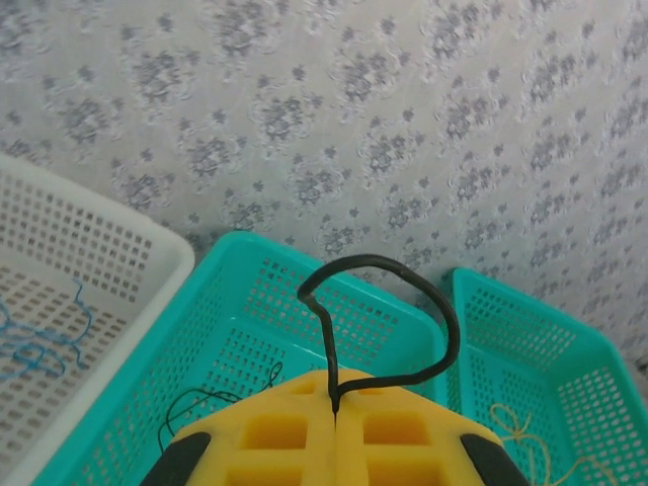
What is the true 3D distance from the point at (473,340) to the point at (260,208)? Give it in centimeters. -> about 37.3 cm
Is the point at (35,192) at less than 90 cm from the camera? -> yes
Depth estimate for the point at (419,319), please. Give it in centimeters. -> about 44.1 cm
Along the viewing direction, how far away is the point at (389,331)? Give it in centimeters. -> about 45.3 cm
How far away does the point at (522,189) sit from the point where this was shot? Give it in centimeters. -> about 47.4 cm
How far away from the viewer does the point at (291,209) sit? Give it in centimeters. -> about 46.0 cm
